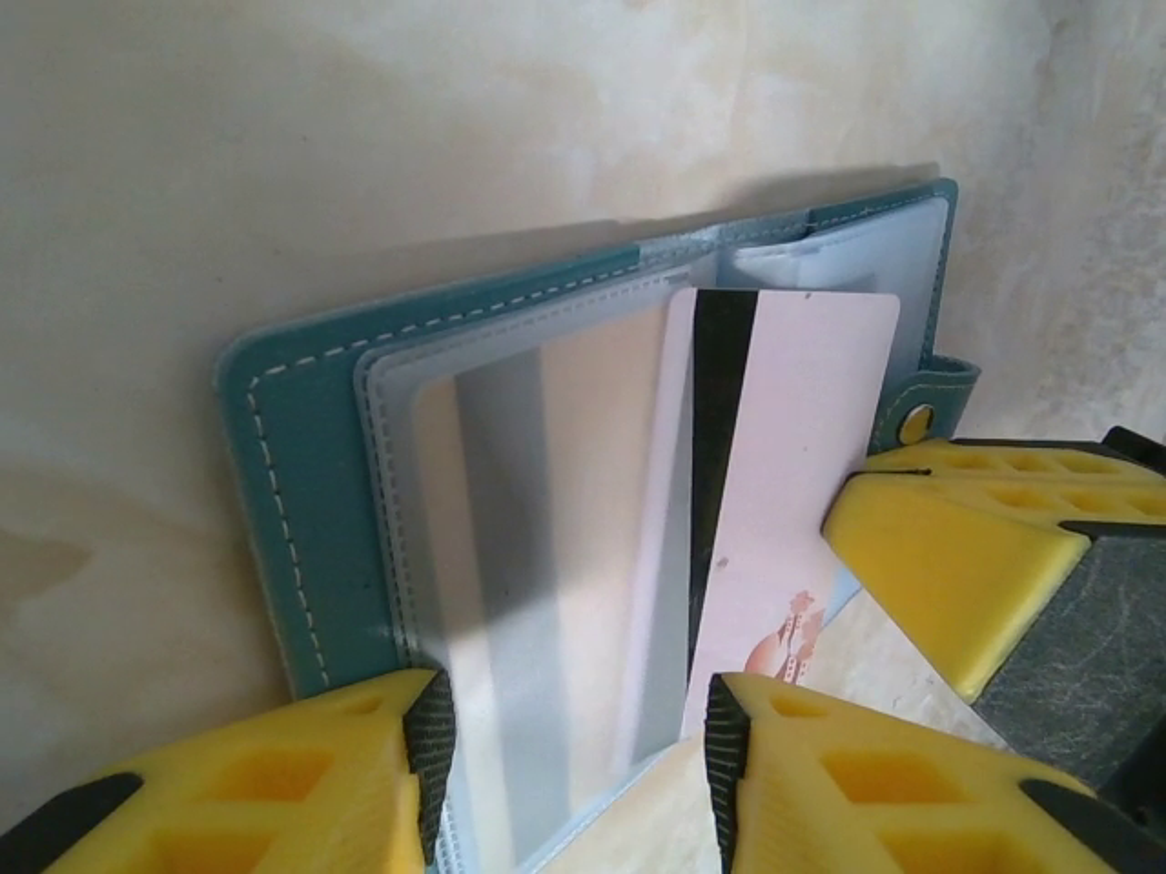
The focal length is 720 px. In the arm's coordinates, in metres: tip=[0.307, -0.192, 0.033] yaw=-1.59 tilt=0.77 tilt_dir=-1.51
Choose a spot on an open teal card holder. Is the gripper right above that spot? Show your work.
Open teal card holder: pixel (301, 457)
Going straight down, the gripper lands at: (514, 657)
Error right in the image: about -0.025 m
Error up in the image: about 0.038 m
Image right, in the arm's axes = (cos(yaw), sin(yaw)) = (cos(-1.59), sin(-1.59)) = (-0.019, -1.000)
Image up, in the arm's axes = (-sin(yaw), cos(yaw)) = (1.000, -0.019)
Move = error right * image right + error up * image up = -0.025 * (-0.019, -1.000) + 0.038 * (1.000, -0.019) = (0.038, 0.024) m
New position = tip + move = (0.307, -0.192) + (0.038, 0.024) = (0.345, -0.168) m
Distance to move = sqrt(0.038^2 + 0.024^2) = 0.045 m
Lined up (within 0.02 m)? 0.045 >= 0.02, so no
